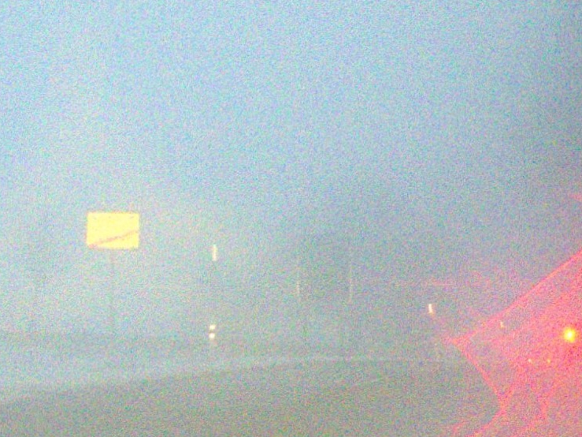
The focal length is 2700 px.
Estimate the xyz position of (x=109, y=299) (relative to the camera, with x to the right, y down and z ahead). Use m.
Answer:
(-3.02, 1.33, 44.95)

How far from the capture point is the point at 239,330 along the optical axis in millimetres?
52053

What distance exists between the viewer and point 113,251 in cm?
4506

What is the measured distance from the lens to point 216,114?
148 ft

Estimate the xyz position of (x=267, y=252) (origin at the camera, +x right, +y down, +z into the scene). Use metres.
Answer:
(-0.39, 0.56, 45.09)

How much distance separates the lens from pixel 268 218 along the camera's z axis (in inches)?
1774

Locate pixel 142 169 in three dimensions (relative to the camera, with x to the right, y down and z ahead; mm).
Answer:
(-2470, -797, 45011)

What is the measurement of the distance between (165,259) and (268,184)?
2.11 meters

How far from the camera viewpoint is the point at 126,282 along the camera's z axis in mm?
44948

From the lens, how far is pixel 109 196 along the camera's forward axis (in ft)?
148

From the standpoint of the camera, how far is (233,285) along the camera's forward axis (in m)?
45.1

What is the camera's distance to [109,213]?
45018 millimetres

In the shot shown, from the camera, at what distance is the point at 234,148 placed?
148 feet
